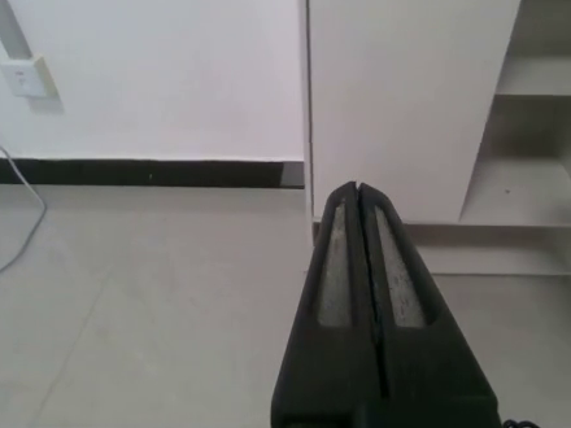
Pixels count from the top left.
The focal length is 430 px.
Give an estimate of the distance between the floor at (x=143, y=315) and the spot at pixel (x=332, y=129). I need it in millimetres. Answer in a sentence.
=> The distance from the floor at (x=143, y=315) to the spot at pixel (x=332, y=129) is 495 mm.
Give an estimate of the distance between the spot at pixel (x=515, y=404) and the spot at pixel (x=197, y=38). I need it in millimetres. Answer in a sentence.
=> The distance from the spot at pixel (x=515, y=404) to the spot at pixel (x=197, y=38) is 881 mm.
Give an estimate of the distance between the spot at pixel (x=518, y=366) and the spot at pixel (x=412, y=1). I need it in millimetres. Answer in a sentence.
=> The distance from the spot at pixel (x=518, y=366) to the spot at pixel (x=412, y=1) is 605 mm.
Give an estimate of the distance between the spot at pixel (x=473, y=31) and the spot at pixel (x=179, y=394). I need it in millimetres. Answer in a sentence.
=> The distance from the spot at pixel (x=473, y=31) to the spot at pixel (x=179, y=394) is 691 mm.
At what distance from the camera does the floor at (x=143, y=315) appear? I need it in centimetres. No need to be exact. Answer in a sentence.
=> The floor at (x=143, y=315) has a depth from the camera of 81 cm.
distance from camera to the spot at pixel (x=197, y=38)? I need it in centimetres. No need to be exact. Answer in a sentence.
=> Along the camera's viewing axis, the spot at pixel (x=197, y=38) is 87 cm out.
